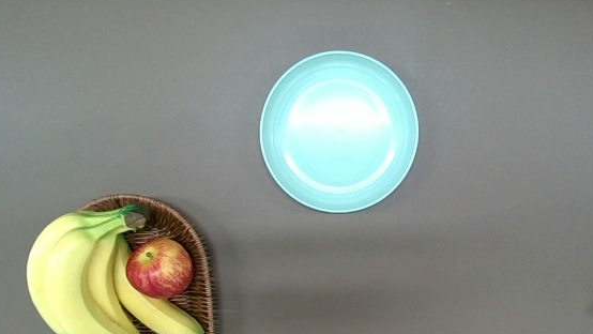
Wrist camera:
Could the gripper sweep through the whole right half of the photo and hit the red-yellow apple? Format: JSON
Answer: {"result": "no"}
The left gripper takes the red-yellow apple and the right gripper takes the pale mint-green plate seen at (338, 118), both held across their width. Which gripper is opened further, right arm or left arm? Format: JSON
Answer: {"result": "right arm"}
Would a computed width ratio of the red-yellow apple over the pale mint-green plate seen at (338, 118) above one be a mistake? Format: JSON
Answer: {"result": "yes"}
